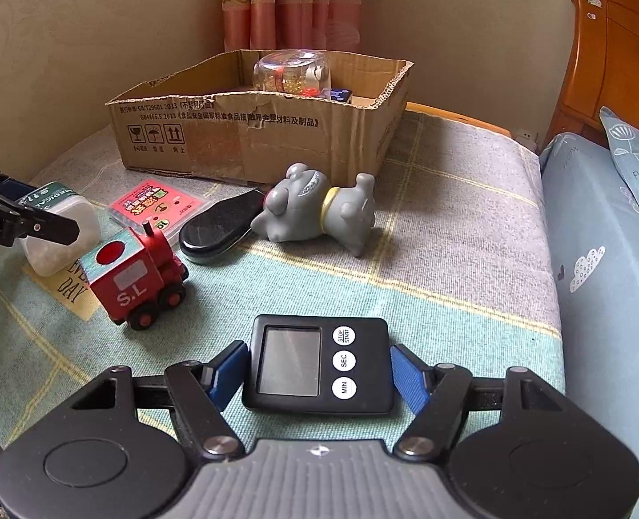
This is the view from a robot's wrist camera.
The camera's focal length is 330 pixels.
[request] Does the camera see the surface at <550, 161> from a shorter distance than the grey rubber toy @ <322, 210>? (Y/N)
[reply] N
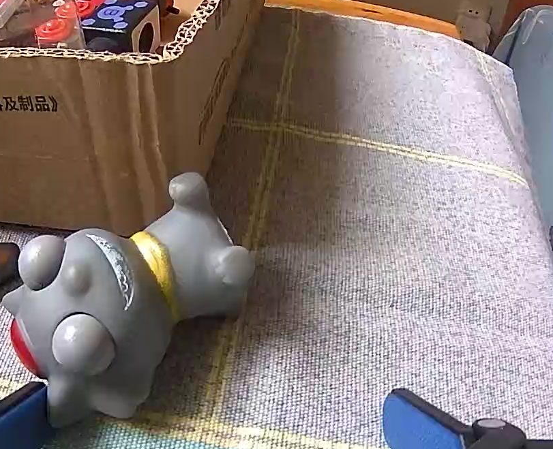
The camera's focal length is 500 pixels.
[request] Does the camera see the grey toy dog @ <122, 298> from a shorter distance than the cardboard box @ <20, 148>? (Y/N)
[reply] Y
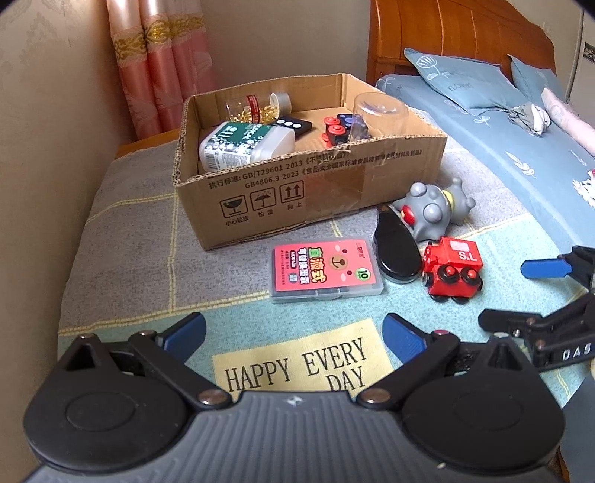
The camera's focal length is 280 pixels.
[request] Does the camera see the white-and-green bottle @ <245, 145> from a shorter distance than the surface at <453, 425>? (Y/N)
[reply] N
